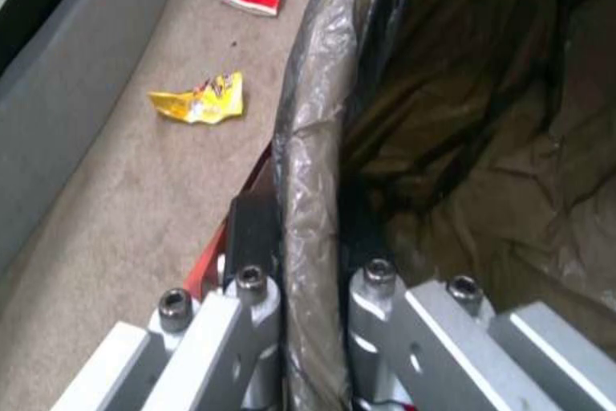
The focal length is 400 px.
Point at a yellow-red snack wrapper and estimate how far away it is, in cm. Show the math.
Pixel: (216, 101)
Opposite edges: (161, 113), (241, 93)
Apparent size = √((241 − 161)² + (113 − 93)²) = 82 px
Physical size ≈ 17.7 cm
Distance = focal length × physical size / apparent size = 400 × 17.7 / 82 = 86.3 cm
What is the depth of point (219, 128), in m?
0.842
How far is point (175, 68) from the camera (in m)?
0.957
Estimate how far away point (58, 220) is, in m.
0.781
